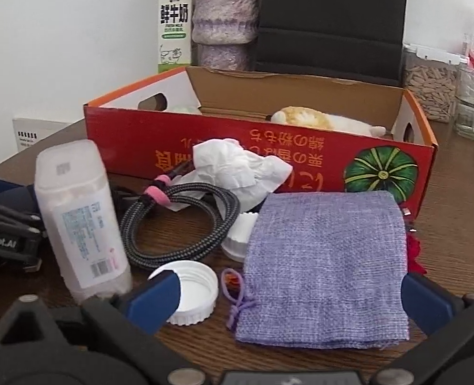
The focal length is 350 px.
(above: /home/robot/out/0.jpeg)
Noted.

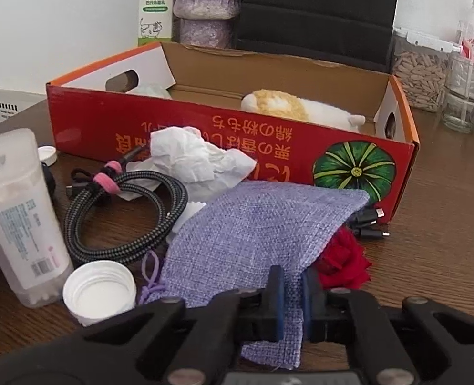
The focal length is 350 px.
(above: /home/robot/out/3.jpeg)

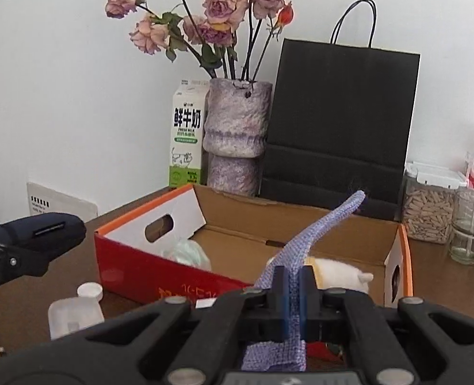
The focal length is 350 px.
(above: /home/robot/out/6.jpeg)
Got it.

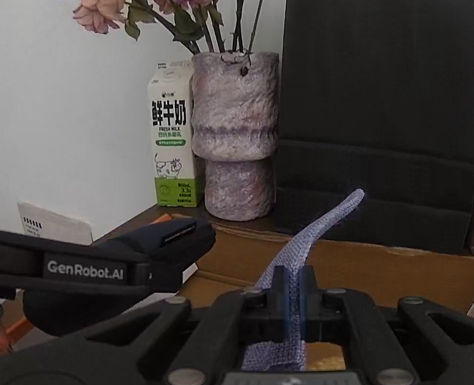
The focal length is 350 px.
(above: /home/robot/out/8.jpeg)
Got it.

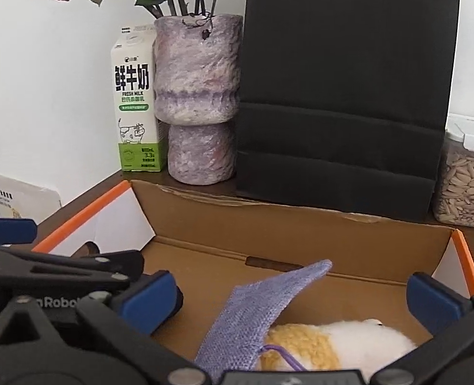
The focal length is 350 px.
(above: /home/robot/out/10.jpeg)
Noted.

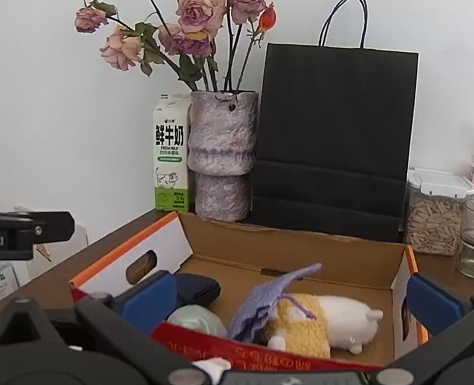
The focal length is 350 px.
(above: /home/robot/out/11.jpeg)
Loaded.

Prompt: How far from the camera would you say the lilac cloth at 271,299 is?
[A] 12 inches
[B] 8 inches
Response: A

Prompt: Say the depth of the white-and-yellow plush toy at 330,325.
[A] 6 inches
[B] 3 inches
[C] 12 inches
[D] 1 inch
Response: C

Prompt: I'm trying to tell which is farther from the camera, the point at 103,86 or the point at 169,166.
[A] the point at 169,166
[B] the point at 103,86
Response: B

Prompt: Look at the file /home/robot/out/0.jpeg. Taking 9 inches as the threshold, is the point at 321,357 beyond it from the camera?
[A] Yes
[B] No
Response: B

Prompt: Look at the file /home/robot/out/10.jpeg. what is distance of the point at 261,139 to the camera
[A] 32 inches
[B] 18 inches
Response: B

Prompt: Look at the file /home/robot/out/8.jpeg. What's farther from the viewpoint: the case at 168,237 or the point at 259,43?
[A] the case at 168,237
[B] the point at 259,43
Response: B

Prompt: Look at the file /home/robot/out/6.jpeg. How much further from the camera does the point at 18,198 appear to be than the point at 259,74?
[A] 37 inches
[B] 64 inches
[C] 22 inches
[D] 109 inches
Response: C

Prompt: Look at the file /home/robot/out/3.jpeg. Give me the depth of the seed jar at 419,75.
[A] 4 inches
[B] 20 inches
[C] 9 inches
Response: B

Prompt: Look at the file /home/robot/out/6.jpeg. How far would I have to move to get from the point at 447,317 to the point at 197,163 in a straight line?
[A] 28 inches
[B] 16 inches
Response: A

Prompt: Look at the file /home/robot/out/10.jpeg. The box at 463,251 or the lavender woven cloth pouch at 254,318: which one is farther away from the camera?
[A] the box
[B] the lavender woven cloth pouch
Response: A

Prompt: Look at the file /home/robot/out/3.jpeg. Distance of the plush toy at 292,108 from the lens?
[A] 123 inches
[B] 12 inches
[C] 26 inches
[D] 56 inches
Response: B

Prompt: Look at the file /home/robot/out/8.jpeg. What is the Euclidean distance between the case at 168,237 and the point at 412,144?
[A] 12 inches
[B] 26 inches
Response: A

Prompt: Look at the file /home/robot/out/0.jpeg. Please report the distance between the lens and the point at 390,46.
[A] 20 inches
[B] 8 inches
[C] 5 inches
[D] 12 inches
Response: A

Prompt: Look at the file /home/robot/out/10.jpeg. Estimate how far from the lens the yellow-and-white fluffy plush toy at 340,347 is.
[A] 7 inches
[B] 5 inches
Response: A

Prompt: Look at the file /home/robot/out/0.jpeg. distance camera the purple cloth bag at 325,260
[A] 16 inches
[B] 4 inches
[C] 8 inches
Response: C

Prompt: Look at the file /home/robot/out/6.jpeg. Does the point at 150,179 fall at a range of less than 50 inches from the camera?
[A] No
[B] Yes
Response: B

